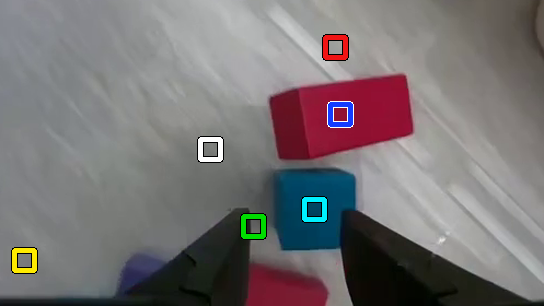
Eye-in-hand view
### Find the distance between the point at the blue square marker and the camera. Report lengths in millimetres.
149

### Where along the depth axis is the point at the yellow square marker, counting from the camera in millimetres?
162

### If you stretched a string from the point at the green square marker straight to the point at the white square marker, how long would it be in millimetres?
42

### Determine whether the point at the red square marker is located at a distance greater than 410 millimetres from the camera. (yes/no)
No.

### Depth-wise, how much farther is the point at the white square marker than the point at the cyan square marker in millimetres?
26

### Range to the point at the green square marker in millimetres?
169

